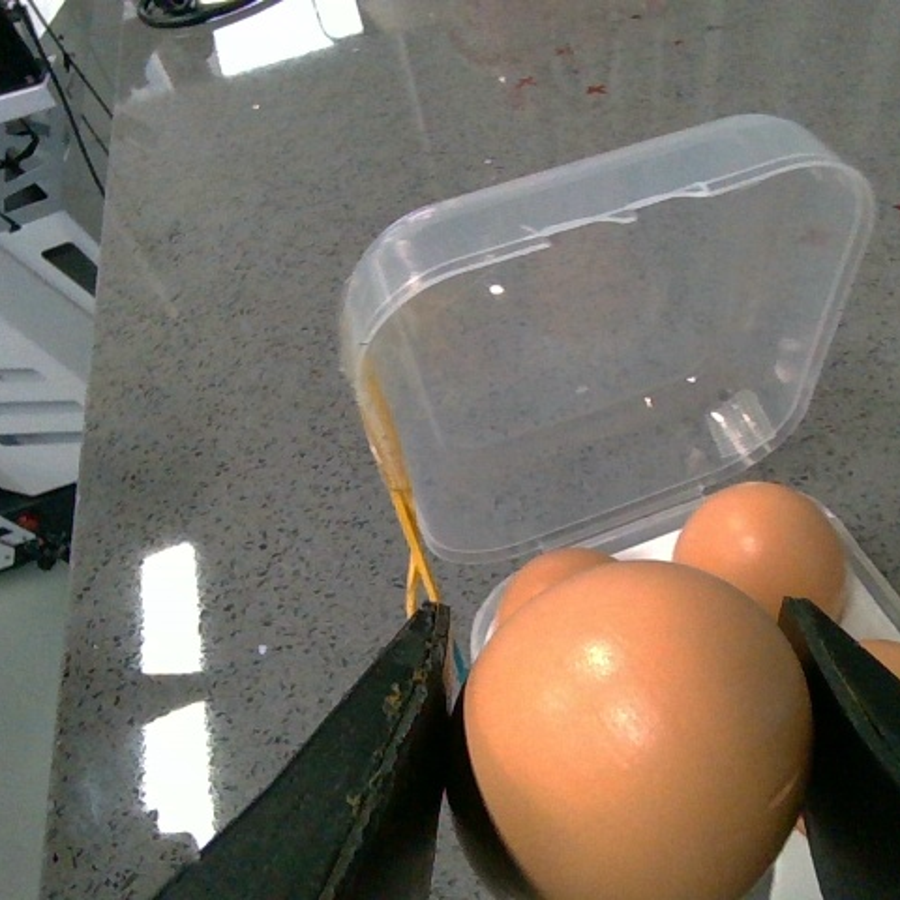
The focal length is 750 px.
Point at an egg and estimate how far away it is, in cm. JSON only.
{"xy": [638, 707], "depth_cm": 7.2}
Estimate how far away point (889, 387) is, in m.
0.275
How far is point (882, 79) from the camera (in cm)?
44.0
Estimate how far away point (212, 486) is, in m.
0.282
